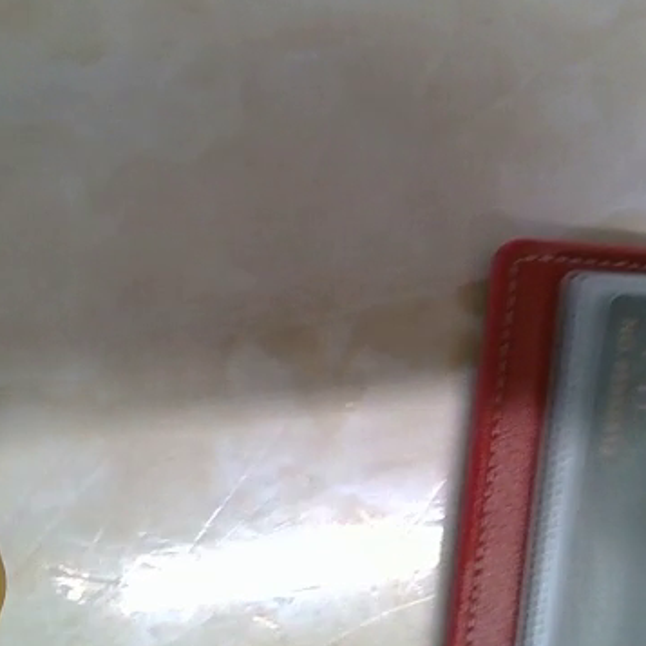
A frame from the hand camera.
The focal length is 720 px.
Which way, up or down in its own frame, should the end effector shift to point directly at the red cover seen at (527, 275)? up
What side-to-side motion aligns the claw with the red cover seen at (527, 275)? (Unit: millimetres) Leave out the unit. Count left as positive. -30
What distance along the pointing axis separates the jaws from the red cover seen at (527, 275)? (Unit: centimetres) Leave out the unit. 4.6
